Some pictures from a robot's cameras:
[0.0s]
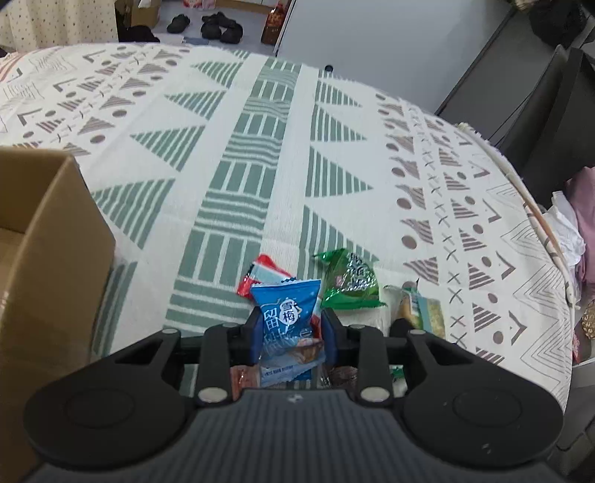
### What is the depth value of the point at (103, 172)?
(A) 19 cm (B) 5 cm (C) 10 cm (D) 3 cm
(A) 19 cm

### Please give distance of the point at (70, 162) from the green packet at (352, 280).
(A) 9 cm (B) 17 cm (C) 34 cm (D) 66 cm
(B) 17 cm

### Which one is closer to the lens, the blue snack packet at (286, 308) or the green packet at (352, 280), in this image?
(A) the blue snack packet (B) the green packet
(A) the blue snack packet

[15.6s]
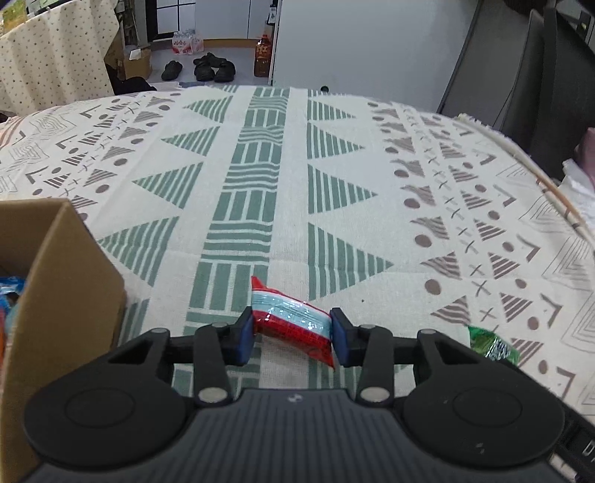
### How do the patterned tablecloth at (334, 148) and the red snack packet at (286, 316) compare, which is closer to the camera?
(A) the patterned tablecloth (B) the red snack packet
(B) the red snack packet

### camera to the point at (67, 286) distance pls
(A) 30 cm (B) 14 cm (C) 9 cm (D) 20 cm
(C) 9 cm

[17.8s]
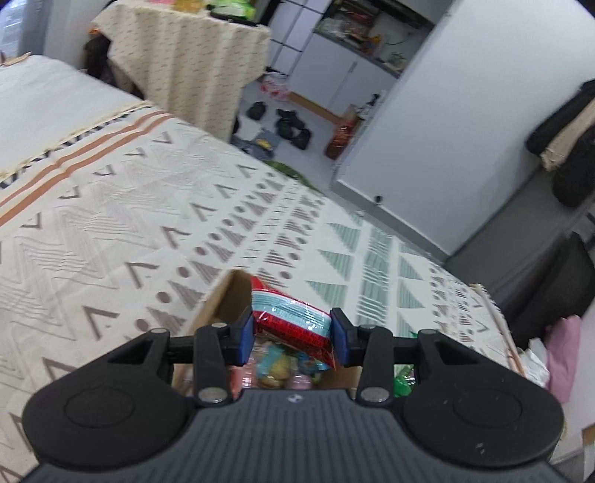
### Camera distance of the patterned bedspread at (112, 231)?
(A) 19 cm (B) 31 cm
(B) 31 cm

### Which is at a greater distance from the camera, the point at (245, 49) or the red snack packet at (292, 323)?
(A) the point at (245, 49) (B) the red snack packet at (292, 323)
(A) the point at (245, 49)

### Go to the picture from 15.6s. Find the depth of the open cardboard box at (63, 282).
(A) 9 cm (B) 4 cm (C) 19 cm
(A) 9 cm

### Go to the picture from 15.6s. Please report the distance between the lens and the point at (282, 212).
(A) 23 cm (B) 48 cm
(A) 23 cm

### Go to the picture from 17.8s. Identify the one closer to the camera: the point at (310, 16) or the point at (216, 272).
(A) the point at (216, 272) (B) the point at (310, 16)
(A) the point at (216, 272)

